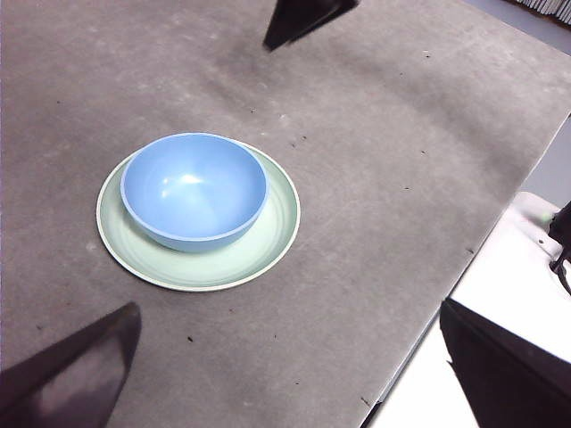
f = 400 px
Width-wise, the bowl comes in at 13cm.
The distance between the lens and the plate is 43cm.
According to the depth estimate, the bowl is 44cm from the camera.
